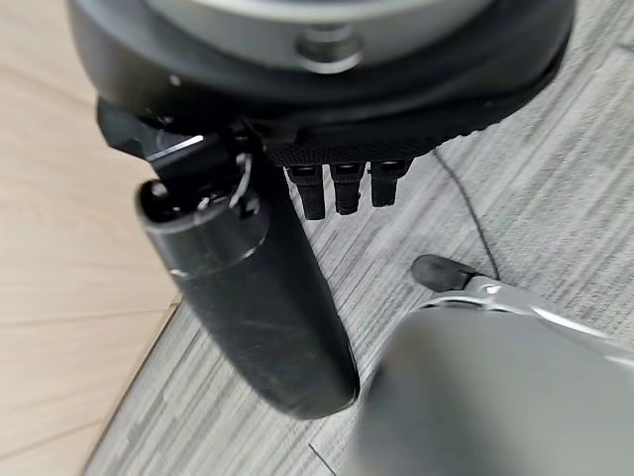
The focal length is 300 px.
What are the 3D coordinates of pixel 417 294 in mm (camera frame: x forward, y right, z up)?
(607, 206, -94)

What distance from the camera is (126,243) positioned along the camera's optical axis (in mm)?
634

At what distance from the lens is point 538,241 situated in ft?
1.758

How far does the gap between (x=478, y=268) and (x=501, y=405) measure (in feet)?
1.731

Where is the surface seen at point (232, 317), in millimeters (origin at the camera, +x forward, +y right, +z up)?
(66, -19, -16)

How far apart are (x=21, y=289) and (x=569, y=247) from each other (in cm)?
96.2

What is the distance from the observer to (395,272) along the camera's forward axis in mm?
628

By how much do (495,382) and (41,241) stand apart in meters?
0.662

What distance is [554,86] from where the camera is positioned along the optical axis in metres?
0.536

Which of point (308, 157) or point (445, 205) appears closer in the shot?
point (308, 157)

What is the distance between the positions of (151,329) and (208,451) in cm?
34.6

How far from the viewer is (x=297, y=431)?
74.1cm

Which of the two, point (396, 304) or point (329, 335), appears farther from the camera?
point (396, 304)

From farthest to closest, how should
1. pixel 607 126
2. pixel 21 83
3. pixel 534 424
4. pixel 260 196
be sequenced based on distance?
pixel 607 126, pixel 21 83, pixel 534 424, pixel 260 196

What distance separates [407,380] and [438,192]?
1.849ft

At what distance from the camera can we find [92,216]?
1.745ft

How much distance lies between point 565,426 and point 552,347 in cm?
3.2

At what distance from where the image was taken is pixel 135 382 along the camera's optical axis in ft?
2.581

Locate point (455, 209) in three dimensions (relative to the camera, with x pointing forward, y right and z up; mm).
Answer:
(591, 275, 76)

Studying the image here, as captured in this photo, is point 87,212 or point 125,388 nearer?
point 87,212

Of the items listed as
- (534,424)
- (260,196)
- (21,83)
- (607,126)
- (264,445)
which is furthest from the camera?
(264,445)

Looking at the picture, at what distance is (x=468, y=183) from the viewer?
23.04 inches

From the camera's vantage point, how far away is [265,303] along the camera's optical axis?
0.216ft
